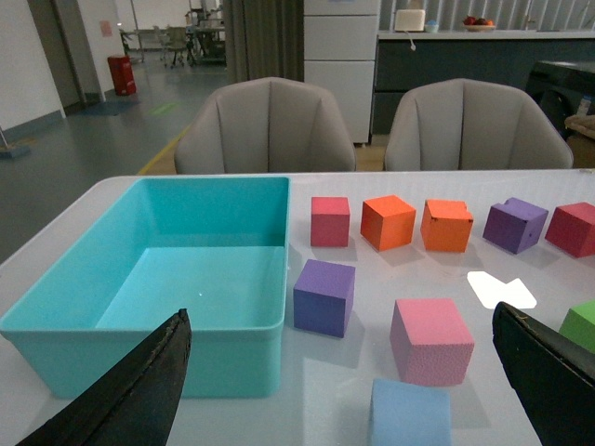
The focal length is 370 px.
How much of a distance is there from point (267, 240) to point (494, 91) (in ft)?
2.718

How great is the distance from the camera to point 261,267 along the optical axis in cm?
53.6

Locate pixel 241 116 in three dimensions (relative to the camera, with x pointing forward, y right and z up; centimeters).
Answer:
(101.7, -15.3, 30.7)

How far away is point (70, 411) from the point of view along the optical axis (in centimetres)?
6.6

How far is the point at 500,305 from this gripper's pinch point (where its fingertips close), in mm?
45

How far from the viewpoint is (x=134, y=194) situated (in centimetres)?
54.3

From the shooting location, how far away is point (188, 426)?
13.04 inches

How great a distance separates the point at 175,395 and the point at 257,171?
38.74 inches

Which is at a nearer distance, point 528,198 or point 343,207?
point 343,207

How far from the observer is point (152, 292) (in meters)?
0.492

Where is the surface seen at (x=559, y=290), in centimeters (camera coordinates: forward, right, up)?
(48.8, 34.8, -8.3)

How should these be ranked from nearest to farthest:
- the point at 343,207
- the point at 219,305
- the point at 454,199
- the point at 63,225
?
the point at 219,305, the point at 343,207, the point at 63,225, the point at 454,199

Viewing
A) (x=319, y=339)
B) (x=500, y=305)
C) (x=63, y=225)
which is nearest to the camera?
(x=500, y=305)

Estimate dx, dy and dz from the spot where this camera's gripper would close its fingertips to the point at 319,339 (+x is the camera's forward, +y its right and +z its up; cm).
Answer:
(31.7, 1.6, -10.4)

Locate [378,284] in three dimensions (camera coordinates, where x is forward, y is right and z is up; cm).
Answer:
(50.4, 11.1, -7.7)

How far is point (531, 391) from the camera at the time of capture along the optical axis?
8.5 cm

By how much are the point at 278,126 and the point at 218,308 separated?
2.216 feet

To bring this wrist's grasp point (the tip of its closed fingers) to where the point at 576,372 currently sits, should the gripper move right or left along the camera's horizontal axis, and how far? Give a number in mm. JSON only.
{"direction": "right", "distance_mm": 47}

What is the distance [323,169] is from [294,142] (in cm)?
11.5

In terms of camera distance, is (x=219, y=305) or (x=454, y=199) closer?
(x=219, y=305)

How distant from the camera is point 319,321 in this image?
1.350ft

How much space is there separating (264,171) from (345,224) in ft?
1.787

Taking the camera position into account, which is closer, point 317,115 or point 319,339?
point 319,339

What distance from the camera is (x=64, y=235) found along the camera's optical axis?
62.9 cm

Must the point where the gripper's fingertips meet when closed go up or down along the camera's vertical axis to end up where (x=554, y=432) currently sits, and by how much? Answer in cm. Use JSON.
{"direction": "down", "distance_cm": 2.3}

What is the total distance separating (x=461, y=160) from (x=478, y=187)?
30.0 cm

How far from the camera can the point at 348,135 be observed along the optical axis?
954mm
